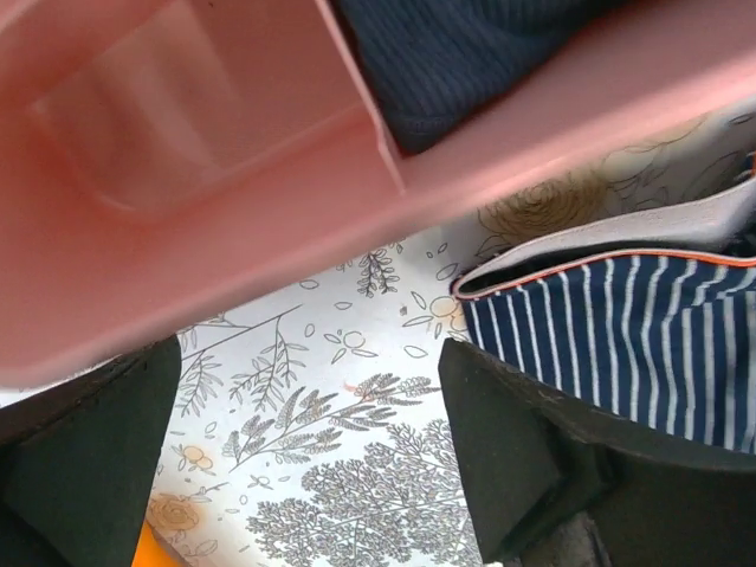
How long is a straight line from the fingertips to the striped cloth at (665, 333)? Give it in metres. Leave out the unit.
Answer: 0.119
How far is the pink plastic compartment tray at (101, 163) from the end effector fingertips? Give it in metres. Leave out the unit.
Answer: 0.100
